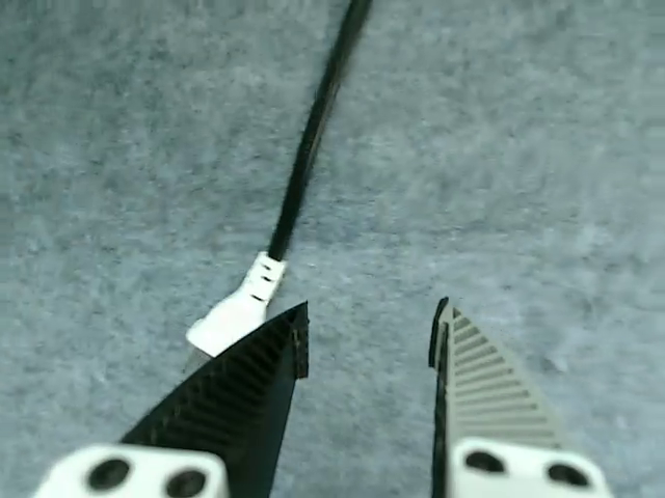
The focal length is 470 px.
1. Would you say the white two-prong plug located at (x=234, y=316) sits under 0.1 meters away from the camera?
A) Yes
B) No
B)
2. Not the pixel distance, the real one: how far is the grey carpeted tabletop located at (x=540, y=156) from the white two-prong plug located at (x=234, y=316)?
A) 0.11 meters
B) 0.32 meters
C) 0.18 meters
A)
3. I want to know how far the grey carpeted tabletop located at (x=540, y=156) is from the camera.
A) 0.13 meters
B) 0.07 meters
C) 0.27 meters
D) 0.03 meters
A)
